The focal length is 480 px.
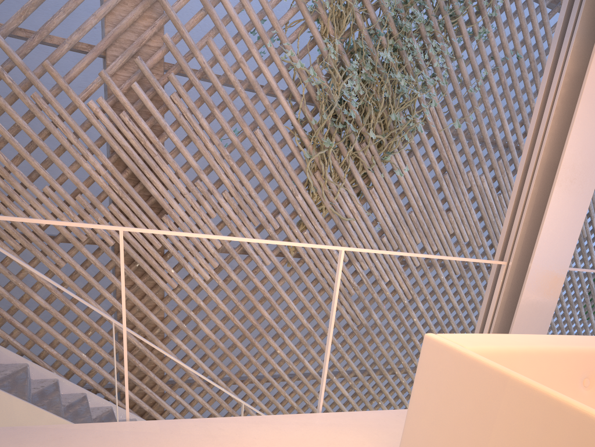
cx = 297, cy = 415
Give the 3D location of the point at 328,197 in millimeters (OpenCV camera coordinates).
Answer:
(175, -1227, 2689)

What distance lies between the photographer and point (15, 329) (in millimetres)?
2328

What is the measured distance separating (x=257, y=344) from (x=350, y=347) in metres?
0.68

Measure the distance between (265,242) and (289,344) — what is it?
68.9 inches

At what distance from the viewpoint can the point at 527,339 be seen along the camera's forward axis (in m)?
1.12

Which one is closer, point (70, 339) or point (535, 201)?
point (535, 201)

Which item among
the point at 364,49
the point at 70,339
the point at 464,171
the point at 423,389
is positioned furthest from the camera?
the point at 70,339

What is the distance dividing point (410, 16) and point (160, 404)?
7.94ft

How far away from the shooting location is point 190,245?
246 centimetres

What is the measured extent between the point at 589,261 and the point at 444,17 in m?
2.33

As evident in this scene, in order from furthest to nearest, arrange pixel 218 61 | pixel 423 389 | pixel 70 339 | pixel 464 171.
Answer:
pixel 70 339
pixel 464 171
pixel 218 61
pixel 423 389

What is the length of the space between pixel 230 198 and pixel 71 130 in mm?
1710

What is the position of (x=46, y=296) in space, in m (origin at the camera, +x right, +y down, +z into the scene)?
(-1.93, -0.92, 3.67)

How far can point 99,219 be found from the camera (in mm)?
2235

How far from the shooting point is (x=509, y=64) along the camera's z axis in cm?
285

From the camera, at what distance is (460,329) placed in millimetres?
5142

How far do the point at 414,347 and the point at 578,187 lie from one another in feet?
7.10

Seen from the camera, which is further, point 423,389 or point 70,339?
point 70,339

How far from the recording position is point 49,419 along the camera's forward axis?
1.97 meters

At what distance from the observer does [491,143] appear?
3135mm

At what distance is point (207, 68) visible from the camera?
2.18 meters

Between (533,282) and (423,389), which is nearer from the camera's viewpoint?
(423,389)

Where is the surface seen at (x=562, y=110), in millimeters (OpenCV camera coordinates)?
(732, -843, 1320)
